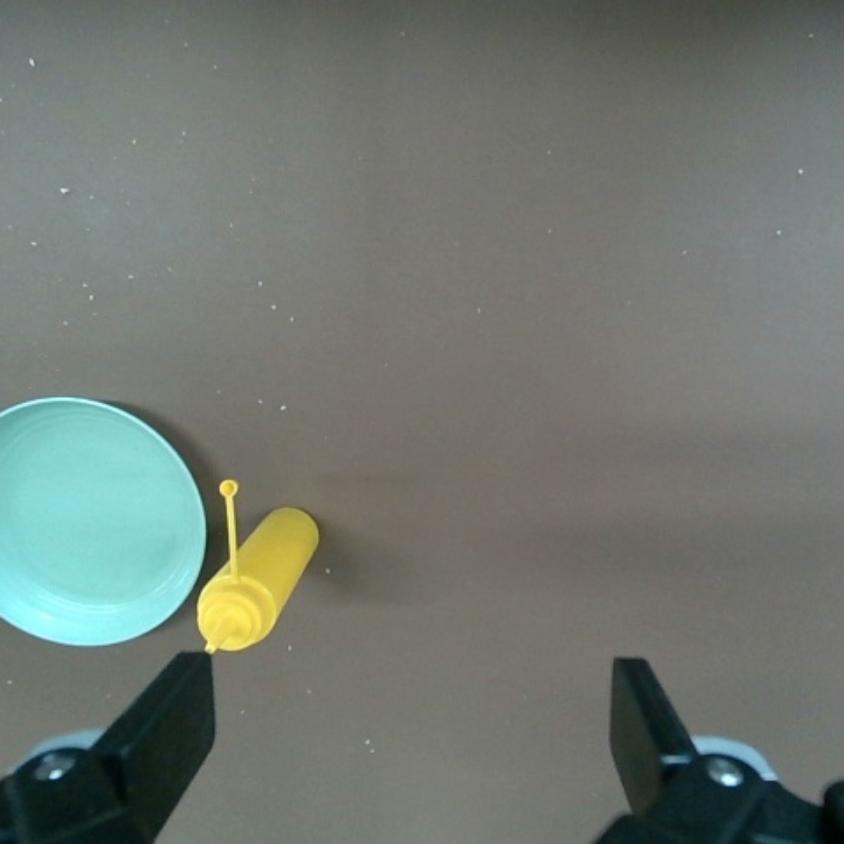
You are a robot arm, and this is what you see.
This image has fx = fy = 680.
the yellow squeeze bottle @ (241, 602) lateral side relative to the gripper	left
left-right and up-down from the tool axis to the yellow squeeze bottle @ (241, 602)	0.115 m to the left, 0.069 m down
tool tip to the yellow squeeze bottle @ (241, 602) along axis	0.223 m
